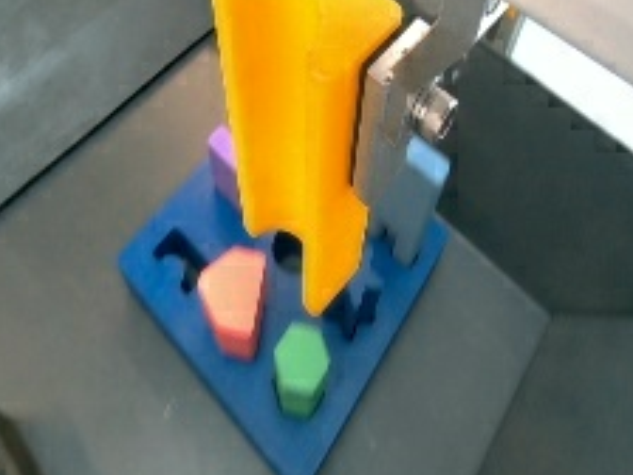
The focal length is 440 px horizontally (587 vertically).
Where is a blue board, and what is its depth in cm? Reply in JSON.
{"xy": [295, 450], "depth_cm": 34.4}
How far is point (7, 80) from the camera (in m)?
0.487
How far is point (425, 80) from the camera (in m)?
0.107
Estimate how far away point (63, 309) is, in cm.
44.3
